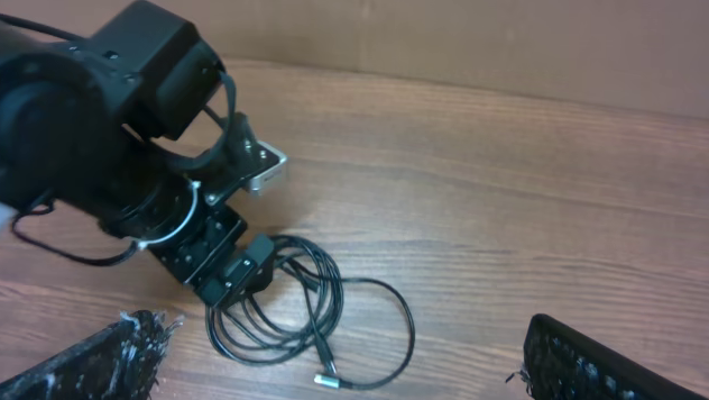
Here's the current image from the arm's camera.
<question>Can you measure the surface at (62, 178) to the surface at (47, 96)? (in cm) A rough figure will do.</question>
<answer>4 centimeters or so.</answer>
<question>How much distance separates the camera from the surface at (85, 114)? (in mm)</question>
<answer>Maybe 163 millimeters.</answer>
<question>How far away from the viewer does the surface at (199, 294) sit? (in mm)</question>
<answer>284 millimeters from the camera.</answer>
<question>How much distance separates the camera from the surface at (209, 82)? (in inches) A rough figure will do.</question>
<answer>The depth is 9 inches.</answer>
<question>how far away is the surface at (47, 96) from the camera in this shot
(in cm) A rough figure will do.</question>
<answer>I'd say 15 centimeters.</answer>
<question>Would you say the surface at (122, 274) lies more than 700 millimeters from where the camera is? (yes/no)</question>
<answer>no</answer>
